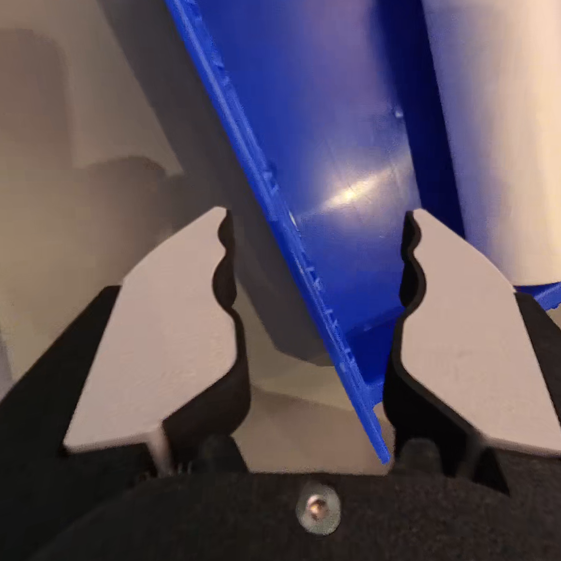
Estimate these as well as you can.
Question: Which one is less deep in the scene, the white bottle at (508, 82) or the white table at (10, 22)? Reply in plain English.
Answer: Going with the white bottle.

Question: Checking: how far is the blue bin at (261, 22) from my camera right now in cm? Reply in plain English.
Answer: Around 20.4 centimeters.

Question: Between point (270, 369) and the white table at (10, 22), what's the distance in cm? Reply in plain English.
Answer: That's roughly 24.2 centimeters.

